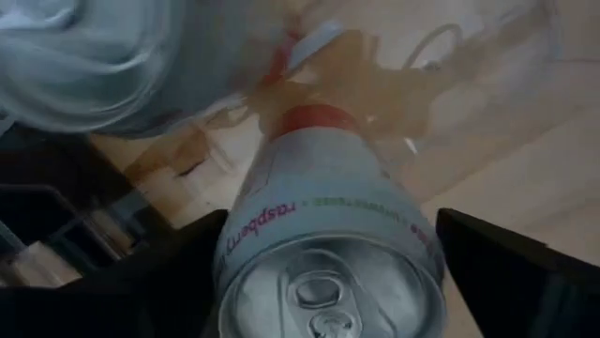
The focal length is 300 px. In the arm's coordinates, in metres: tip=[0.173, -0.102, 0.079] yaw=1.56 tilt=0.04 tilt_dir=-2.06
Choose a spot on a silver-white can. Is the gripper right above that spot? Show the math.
Silver-white can: at (327, 225)
Going straight down, the gripper lands at: (330, 224)
Error right in the image ~ -0.002 m
Error up in the image ~ 0.020 m
Image right, in the arm's axes = (cos(yaw), sin(yaw)) = (cos(1.56), sin(1.56)) = (0.011, 1.000)
Image up, in the arm's axes = (-sin(yaw), cos(yaw)) = (-1.000, 0.011)
Move = error right * image right + error up * image up = -0.002 * (0.011, 1.000) + 0.020 * (-1.000, 0.011) = (-0.020, -0.002) m
New position = tip + move = (0.173, -0.102) + (-0.020, -0.002) = (0.153, -0.104) m
Length of the move = sqrt((-0.020)**2 + (-0.002)**2) = 0.02010 m
Lined up (within 0.02 m)? 0.02010 >= 0.02, so no
